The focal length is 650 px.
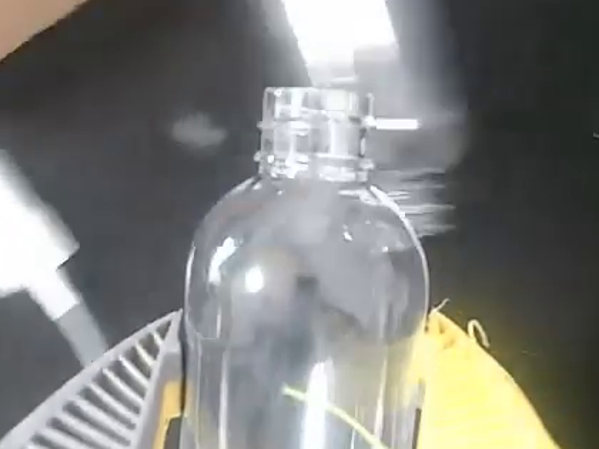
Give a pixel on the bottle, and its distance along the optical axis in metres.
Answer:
(305, 377), 0.106 metres

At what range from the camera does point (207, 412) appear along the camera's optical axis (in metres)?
0.113

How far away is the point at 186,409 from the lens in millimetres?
116

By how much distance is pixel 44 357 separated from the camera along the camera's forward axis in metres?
0.238

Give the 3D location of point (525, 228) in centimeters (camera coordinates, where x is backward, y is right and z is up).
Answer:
(-19.8, 6.8, -0.1)

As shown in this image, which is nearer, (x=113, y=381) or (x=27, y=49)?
(x=113, y=381)

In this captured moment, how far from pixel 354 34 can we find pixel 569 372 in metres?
0.122

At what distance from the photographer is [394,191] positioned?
206mm

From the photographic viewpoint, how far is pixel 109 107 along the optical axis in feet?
0.744

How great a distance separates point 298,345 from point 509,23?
13.6 centimetres

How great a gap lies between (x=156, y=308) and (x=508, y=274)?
11.8cm

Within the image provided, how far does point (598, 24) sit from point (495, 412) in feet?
0.445

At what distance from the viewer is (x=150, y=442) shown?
0.321 feet

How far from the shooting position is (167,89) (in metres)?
0.221

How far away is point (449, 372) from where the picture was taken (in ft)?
0.371

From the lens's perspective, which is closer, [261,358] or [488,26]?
[261,358]

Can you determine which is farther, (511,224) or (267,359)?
(511,224)

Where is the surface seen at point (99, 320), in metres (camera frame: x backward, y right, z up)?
(-0.232, -0.073, -0.035)
